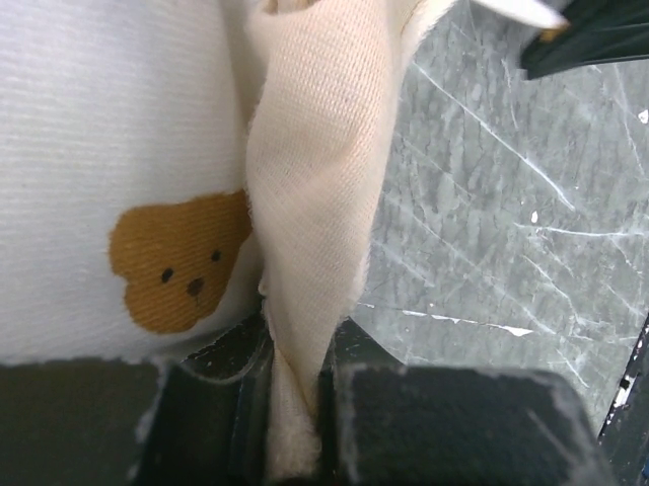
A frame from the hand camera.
Question: Which one is more distant from the lens: pixel (463, 47) or pixel (205, 345)?
(a) pixel (463, 47)
(b) pixel (205, 345)
Answer: a

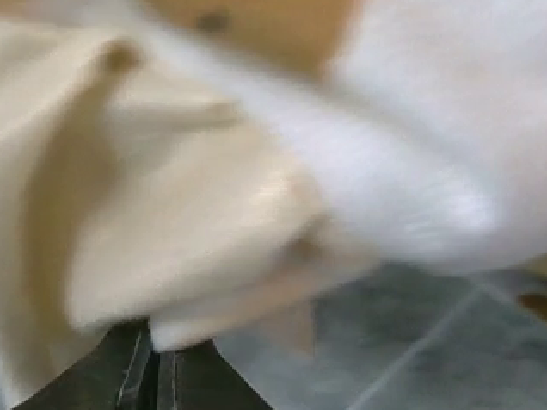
Question: Which one is more distant from the lens: pixel (427, 66) or pixel (456, 341)?
(a) pixel (456, 341)
(b) pixel (427, 66)
Answer: a

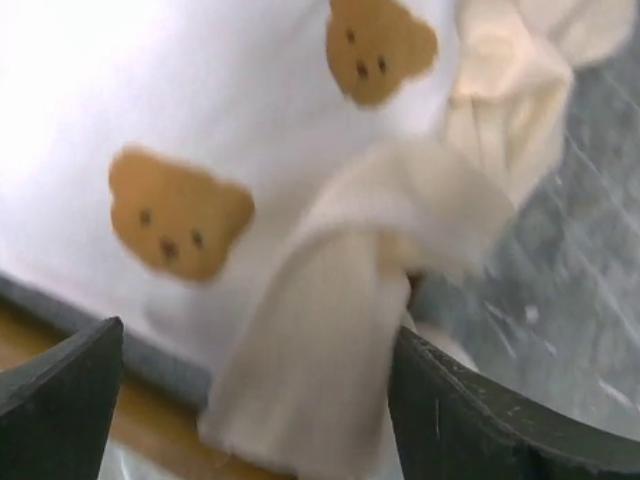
Question: Which one is more distant from the lens: pixel (458, 223) or pixel (498, 445)?
(a) pixel (498, 445)
(b) pixel (458, 223)
Answer: b

